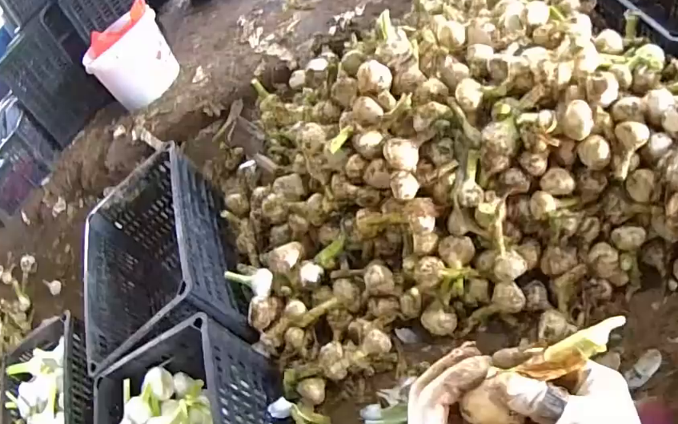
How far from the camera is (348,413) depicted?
2.610ft

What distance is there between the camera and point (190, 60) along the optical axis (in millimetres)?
1484

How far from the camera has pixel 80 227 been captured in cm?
145.6

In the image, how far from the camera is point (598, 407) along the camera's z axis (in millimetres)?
259

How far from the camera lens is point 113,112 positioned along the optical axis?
1.547m

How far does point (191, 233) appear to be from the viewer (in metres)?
0.933

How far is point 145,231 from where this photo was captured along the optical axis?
1.206m

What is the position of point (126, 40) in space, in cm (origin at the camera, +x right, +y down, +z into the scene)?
(-64.8, -49.9, 127.6)

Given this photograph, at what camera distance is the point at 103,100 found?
1586mm

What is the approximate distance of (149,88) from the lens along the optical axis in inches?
55.44
